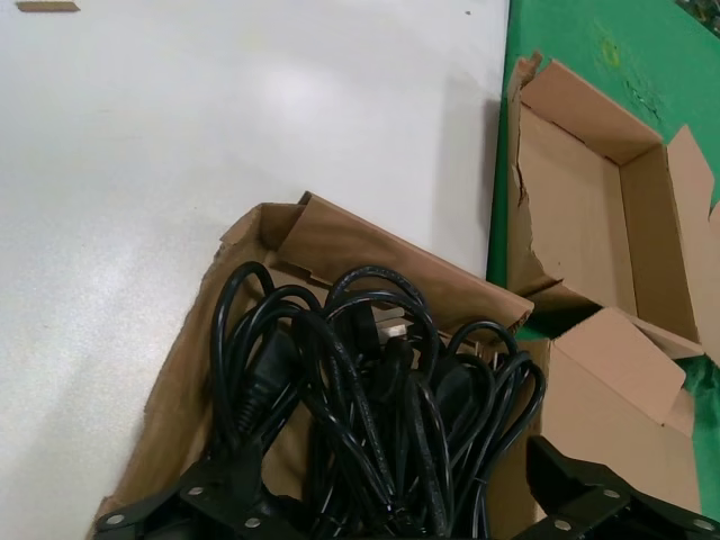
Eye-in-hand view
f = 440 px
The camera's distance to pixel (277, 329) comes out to 26 centimetres.
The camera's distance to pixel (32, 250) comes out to 23 centimetres.
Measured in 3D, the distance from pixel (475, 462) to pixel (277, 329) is 14 centimetres.
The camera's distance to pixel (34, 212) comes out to 24 centimetres.
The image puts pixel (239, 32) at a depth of 34 centimetres.
